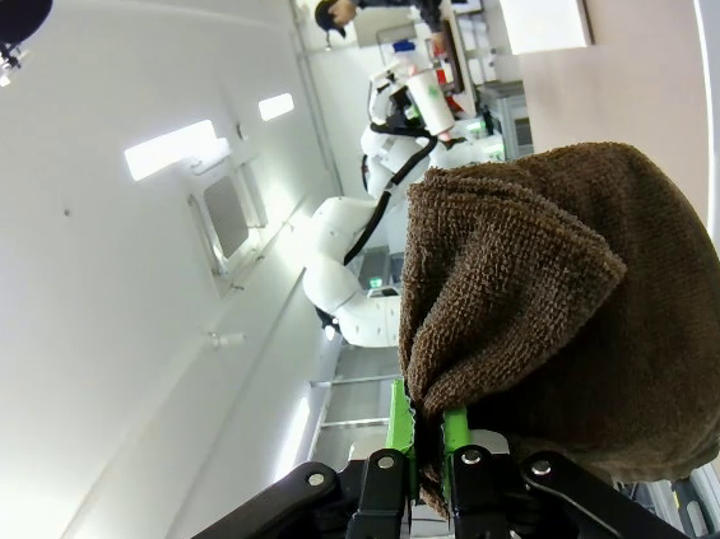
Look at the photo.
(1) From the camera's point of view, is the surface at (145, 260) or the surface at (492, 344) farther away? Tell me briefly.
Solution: The surface at (145, 260) is further away.
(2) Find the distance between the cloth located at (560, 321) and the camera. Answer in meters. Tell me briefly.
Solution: Looks like 0.11 meters.
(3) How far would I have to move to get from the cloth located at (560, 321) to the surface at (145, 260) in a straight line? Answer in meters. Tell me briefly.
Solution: About 2.50 meters apart.
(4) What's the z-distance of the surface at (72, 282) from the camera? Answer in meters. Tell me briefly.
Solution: It's roughly 1.77 meters from the lens.
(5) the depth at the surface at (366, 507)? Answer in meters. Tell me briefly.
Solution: Maybe 0.09 meters.
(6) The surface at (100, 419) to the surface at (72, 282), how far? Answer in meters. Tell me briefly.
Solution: I'd say 0.63 meters.
